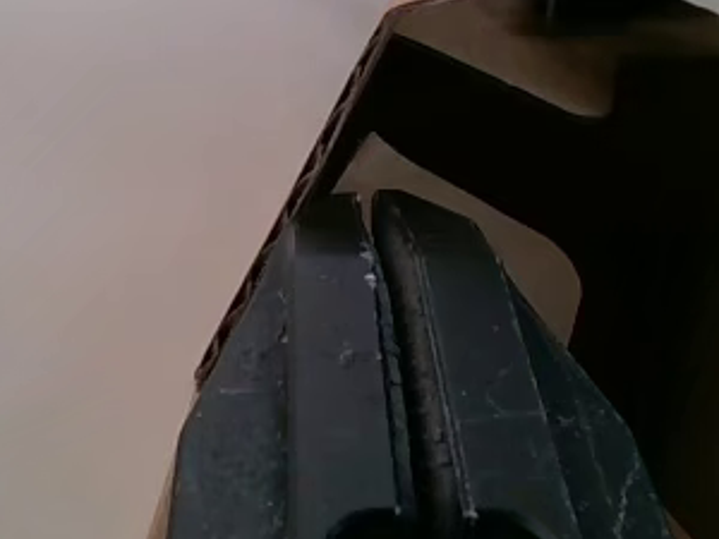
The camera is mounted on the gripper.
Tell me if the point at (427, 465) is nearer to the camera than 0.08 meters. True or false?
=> true
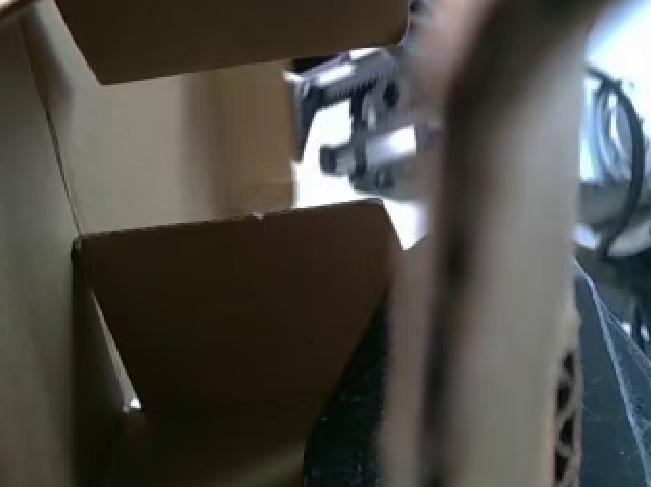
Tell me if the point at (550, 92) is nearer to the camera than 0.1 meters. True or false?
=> true
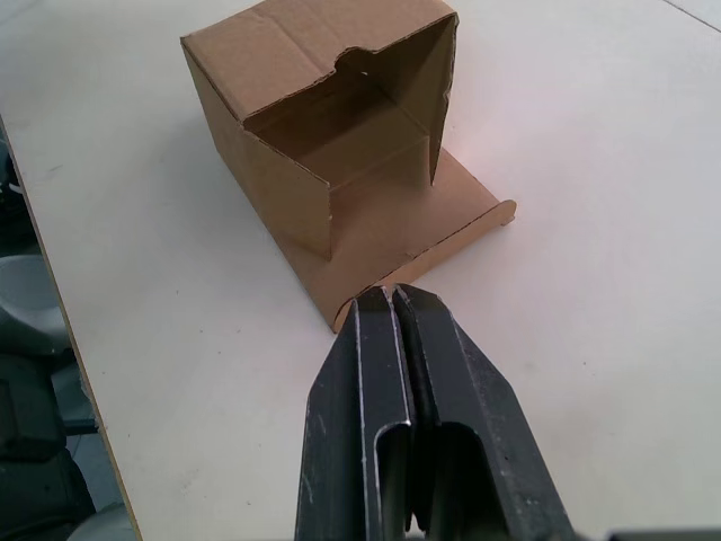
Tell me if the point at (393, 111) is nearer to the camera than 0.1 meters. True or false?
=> false
